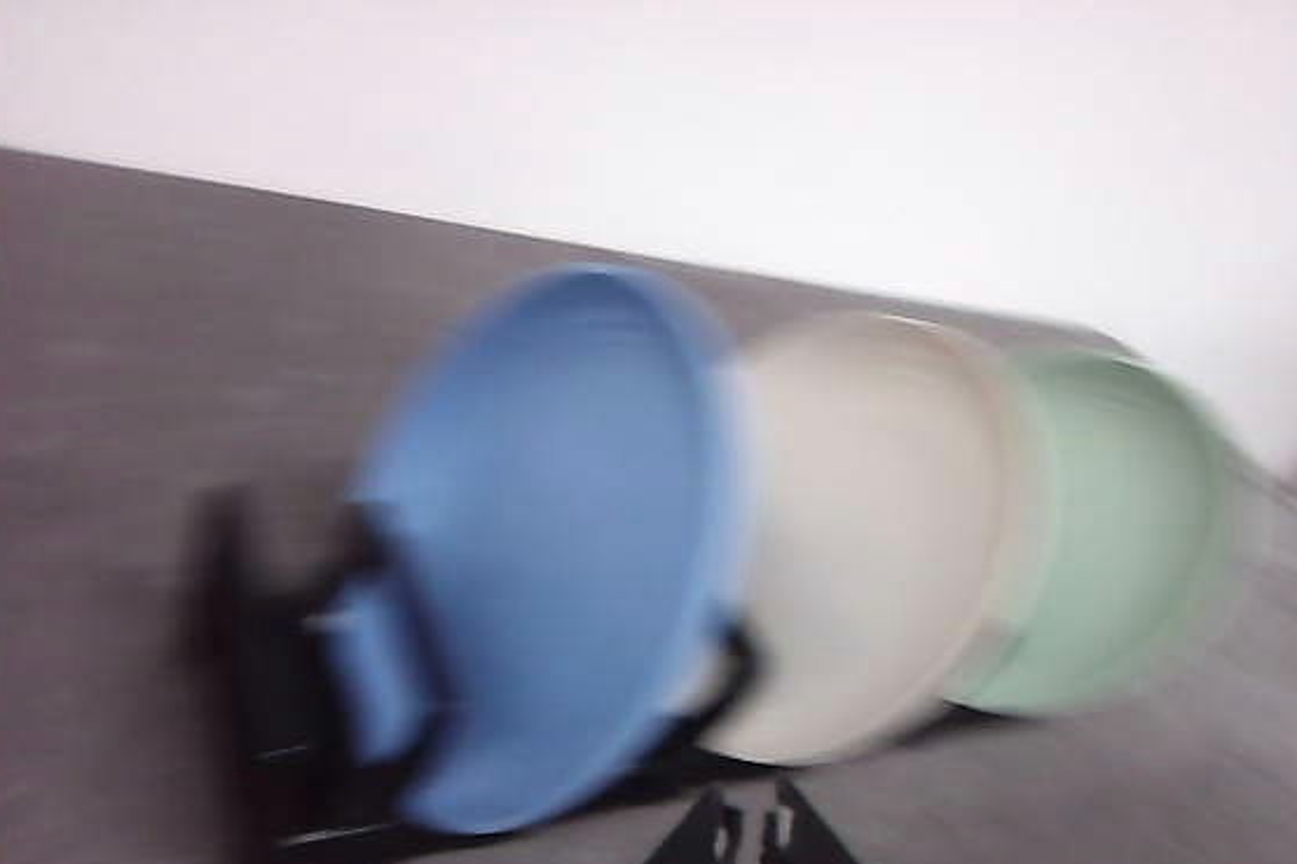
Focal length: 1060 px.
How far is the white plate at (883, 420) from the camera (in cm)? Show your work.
Real size ≈ 19.4 cm
Opposite edges: (856, 751), (893, 317)
Size in pixels = √((893 − 856)² + (751 − 317)²) = 436 px
Distance = focal length × real size ÷ size in pixels = 1060 × 19.4 ÷ 436 = 47.2 cm
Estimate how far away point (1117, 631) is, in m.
0.532
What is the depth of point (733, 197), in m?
0.848
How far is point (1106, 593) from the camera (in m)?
0.547
